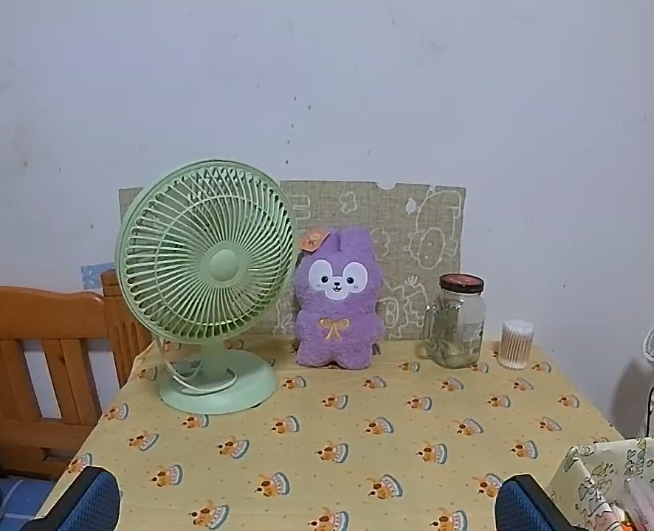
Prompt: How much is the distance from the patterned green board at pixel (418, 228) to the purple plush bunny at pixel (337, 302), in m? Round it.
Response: 0.20m or so.

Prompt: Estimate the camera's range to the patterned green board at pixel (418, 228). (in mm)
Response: It's 772mm away.

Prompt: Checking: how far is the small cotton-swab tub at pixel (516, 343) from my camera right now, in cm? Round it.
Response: Close to 70cm.

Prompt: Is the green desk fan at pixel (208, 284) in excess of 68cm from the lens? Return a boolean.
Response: false

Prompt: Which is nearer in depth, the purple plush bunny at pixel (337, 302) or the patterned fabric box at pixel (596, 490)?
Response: That's the patterned fabric box.

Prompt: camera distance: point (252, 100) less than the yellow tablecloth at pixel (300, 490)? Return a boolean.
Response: false

